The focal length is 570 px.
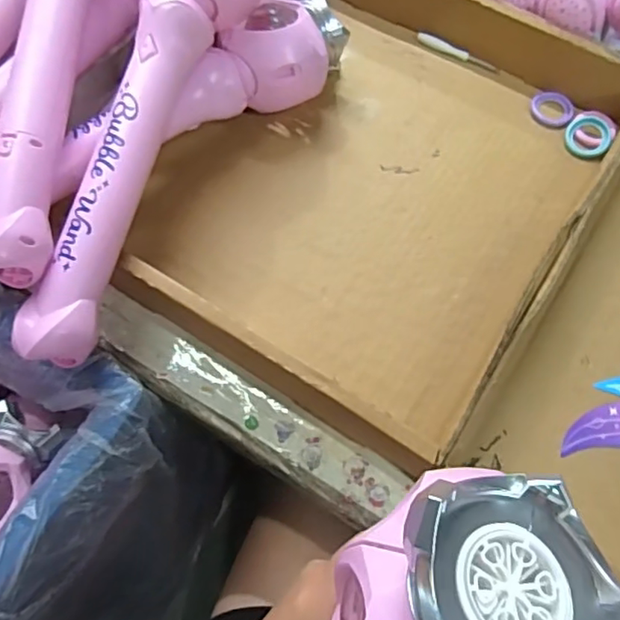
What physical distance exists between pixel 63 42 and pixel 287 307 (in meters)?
0.23

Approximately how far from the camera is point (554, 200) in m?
0.47

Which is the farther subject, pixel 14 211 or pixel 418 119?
pixel 418 119

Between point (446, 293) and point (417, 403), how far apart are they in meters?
0.09

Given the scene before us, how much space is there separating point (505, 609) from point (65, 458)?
30.7cm

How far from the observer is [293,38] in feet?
1.49

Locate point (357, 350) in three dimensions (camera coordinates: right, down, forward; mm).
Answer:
(36, 30, 424)

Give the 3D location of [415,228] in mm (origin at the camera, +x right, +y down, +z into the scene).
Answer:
(87, -67, 463)

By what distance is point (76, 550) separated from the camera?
1.294ft

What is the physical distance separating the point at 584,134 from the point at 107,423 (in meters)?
0.45

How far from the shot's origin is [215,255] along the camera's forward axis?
1.523ft

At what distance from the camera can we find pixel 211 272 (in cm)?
45.5

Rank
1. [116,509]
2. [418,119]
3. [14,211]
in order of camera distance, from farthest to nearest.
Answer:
[418,119], [116,509], [14,211]

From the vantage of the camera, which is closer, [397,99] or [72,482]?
[72,482]

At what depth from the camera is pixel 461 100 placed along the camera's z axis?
0.51 meters

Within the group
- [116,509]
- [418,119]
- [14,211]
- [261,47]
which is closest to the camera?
[14,211]

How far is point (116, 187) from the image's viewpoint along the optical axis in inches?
15.29

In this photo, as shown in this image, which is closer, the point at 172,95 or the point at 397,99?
the point at 172,95

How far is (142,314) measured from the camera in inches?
17.97

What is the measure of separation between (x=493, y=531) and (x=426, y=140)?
1.286 ft

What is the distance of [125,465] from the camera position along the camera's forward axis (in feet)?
1.31

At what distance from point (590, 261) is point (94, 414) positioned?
38.6cm

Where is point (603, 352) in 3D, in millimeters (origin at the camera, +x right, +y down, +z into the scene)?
(219, 32, 411)
